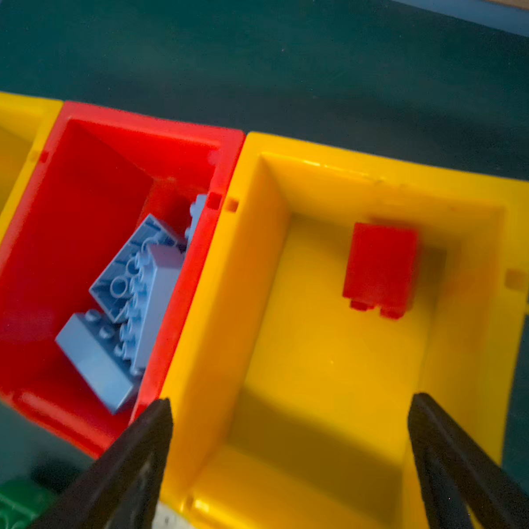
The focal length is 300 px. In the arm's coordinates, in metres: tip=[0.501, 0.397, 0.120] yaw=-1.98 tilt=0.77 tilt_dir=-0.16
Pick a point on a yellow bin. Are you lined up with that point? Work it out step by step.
Yellow bin: at (293, 379)
Spot straight below the gripper: (310, 378)
Gap right in the image ≈ -0.010 m
Gap up in the image ≈ -0.001 m
Image right, in the arm's axes = (cos(yaw), sin(yaw)) = (cos(-1.98), sin(-1.98)) = (-0.398, -0.917)
Image up, in the arm's axes = (-sin(yaw), cos(yaw)) = (0.917, -0.398)
Move = gap right × image right + gap up × image up = -0.010 × (-0.398, -0.917) + (-0.001) × (0.917, -0.398) = (0.003, 0.010) m
Goal = tip + move = (0.501, 0.397) + (0.003, 0.010) = (0.504, 0.407) m
Length of the move = √(0.003² + 0.010²) = 0.010 m
Lined up (within 0.02 m)? 0.010 < 0.02, so yes
